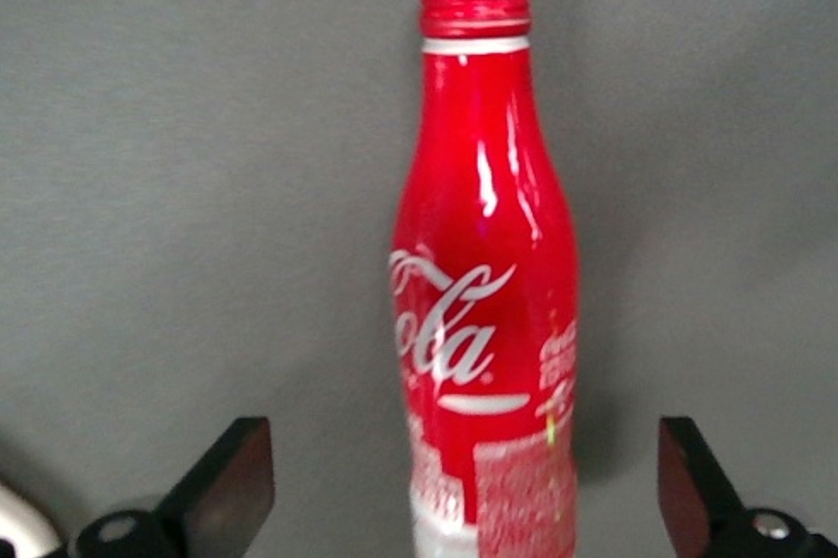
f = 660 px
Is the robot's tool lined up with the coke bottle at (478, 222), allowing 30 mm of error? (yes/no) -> No.
